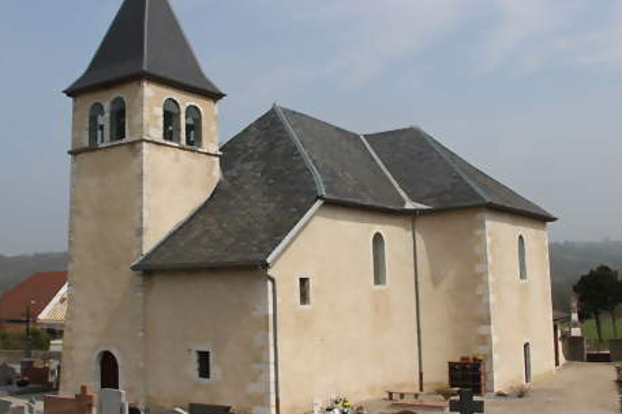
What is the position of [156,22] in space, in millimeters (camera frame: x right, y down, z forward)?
(-5016, -5986, 23801)

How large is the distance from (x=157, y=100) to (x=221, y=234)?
4.64 metres

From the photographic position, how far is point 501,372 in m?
24.6

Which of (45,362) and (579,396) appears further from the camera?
(45,362)

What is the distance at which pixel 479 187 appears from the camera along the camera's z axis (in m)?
26.1

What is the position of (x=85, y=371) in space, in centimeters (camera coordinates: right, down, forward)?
(-674, 490, 2235)

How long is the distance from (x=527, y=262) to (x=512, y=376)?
483cm

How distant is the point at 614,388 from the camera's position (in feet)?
82.5

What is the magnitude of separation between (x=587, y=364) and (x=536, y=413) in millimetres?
13869

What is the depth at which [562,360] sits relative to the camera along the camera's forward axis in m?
32.9

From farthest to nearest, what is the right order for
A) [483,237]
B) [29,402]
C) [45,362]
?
[45,362], [483,237], [29,402]

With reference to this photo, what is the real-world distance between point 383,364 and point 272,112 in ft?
30.9

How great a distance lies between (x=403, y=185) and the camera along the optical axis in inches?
1066

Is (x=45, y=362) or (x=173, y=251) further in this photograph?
(x=45, y=362)

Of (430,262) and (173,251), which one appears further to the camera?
(430,262)

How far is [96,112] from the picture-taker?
915 inches

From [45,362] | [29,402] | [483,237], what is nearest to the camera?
[29,402]

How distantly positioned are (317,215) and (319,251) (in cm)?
102

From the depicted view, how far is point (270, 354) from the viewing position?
63.0 ft

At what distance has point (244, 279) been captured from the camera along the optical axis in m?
19.8

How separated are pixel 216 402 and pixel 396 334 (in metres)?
6.93

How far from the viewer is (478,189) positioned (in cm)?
2524

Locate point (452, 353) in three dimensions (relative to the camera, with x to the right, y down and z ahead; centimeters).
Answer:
(467, 484, 2493)
